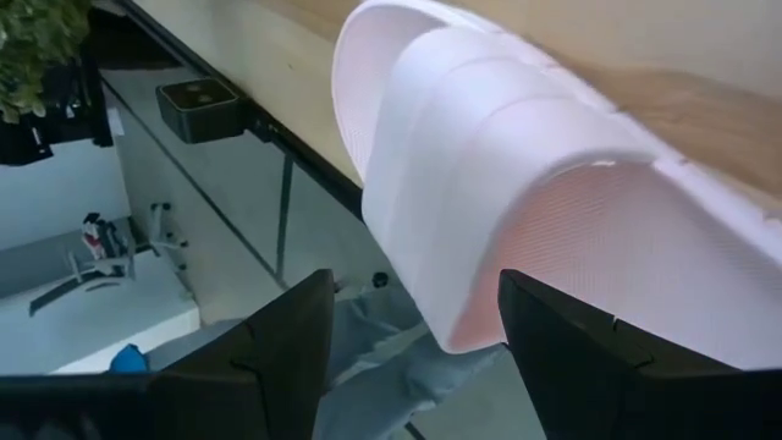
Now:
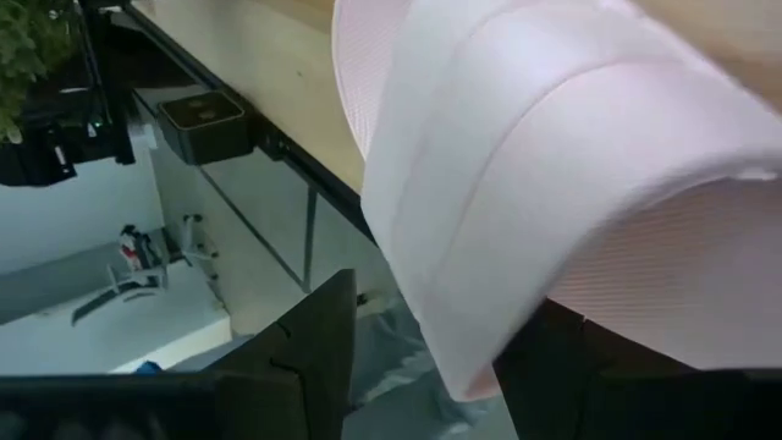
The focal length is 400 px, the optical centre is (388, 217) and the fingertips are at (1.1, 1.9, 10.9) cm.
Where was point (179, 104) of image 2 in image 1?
[177, 88]
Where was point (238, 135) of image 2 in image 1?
[231, 117]
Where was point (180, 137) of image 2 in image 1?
[179, 117]
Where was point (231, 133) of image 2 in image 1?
[225, 116]
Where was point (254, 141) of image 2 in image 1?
[245, 124]
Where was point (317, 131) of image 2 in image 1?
[304, 115]
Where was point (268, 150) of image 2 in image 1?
[257, 133]
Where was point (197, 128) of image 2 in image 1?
[195, 110]
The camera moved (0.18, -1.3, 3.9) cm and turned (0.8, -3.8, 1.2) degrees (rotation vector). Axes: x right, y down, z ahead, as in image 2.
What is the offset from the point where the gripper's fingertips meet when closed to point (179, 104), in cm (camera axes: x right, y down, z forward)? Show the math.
Same point in image 1: (177, 88)
Lens distortion: small
Without the rotation = (177, 88) rotated by (-0.8, 3.8, -1.2) degrees = (208, 102)
Shift in x = 208 - 179 = 29 px
Pixels from centre = 208 - 388 = -180 px
Depth = (focal length * move right - pixels from centre * move ahead) / shift = (400 * 0.18 - (-180) * 3.9) / 29 = (72 - (-702)) / 29 = 774 / 29 = 26.7 cm
Right of the camera: about -14.1 cm
Down from the camera: about -7.6 cm
From the fingertips = (right, down, depth) - fingertips = (-14.1, -7.6, 26.7) - (1.1, 1.9, 10.9) = (-15.2, -9.5, 15.8) cm
Is that point where the fingertips would close? no
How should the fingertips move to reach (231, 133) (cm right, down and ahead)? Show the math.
Same point in image 1: (225, 116)
Lens distortion: small
Without the rotation = (225, 116) rotated by (-0.8, 3.8, -1.2) degrees = (254, 127)
Shift in x = 254 - 231 = 23 px
Pixels from centre = 254 - 388 = -134 px
Depth = (focal length * move right - pixels from centre * move ahead) / shift = (400 * 0.18 - (-134) * 3.9) / 23 = (72 - (-522.6)) / 23 = 594.6 / 23 = 25.9 cm
Right of the camera = (x - centre x) * depth / focal length = (231 - 388) * 25.9 / 400 = -10.2 cm
Down from the camera = (y - centre y) * depth / focal length = (133 - 217) * 25.9 / 400 = -5.4 cm
From the fingertips = (right, down, depth) - fingertips = (-10.2, -5.4, 25.9) - (1.1, 1.9, 10.9) = (-11.3, -7.3, 15.0) cm
Is that point where the fingertips would close? no
